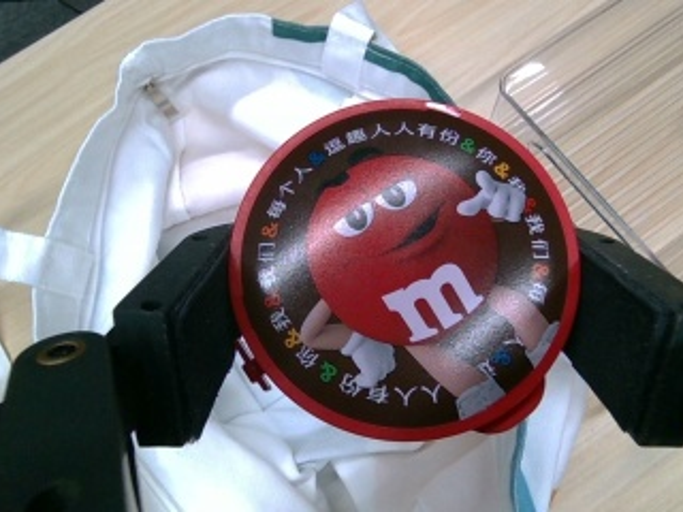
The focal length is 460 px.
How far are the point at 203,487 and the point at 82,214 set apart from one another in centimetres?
15.1

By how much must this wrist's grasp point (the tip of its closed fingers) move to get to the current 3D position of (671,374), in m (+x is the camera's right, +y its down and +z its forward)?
(0.034, 0.016, -0.043)

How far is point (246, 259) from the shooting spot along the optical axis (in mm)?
84

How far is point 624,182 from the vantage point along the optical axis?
0.295 meters

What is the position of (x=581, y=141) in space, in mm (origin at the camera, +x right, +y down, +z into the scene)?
(163, -77, 304)

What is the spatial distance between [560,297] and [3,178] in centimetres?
40.4

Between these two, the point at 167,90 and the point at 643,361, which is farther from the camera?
the point at 167,90

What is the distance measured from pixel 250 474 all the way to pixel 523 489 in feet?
0.415

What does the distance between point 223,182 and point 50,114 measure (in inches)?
6.65

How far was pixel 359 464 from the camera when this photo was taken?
0.252 meters

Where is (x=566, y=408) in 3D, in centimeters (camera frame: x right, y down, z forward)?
(10.4, 7.0, 20.7)

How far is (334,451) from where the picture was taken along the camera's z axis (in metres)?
0.245

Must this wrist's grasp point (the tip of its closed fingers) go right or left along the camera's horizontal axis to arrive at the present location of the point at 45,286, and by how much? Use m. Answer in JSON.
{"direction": "left", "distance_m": 0.159}

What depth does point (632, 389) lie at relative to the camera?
0.072 meters

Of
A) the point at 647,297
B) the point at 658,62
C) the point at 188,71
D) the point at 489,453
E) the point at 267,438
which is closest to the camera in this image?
the point at 647,297

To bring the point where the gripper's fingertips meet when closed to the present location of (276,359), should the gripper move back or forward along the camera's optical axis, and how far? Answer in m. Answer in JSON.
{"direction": "back", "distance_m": 0.031}

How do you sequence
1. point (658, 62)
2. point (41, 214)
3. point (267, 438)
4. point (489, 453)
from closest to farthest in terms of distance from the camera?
point (489, 453) → point (267, 438) → point (658, 62) → point (41, 214)

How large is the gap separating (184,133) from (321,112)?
0.100 m

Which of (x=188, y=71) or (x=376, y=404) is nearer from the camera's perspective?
(x=376, y=404)

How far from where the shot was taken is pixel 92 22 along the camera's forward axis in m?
0.375

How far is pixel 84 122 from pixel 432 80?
267 mm

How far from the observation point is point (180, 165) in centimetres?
30.3

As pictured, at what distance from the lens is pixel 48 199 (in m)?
0.346

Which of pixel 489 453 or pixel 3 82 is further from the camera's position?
pixel 3 82

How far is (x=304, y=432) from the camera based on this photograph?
0.269m

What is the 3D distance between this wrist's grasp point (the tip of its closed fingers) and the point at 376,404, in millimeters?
42

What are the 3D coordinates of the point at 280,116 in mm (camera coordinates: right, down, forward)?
(-37, -85, 285)
